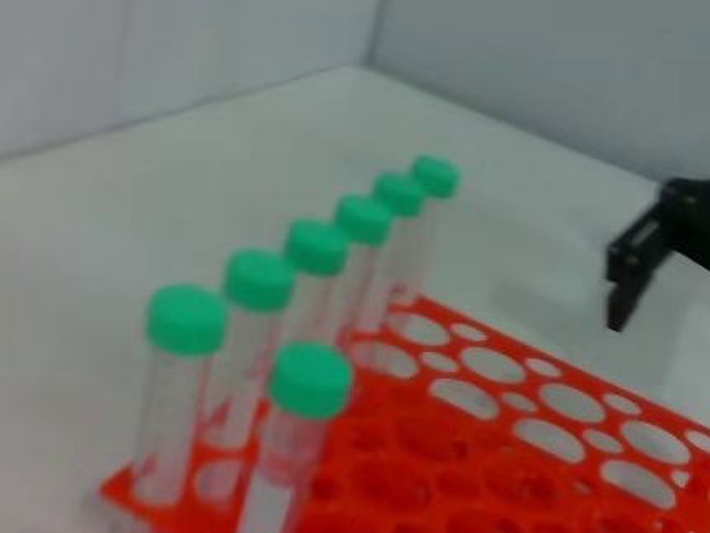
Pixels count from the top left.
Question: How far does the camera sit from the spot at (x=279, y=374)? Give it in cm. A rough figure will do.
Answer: Somewhere near 25 centimeters.

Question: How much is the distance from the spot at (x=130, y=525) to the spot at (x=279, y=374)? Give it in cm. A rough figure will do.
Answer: 8 centimeters or so.

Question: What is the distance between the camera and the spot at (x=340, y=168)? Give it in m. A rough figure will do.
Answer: Looks like 0.72 meters.

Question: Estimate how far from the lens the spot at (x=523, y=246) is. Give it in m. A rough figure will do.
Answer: The camera is 0.69 meters from the spot at (x=523, y=246).

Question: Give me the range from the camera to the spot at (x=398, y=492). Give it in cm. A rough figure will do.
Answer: Looks like 33 centimeters.

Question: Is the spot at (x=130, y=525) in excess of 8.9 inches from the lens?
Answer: Yes.

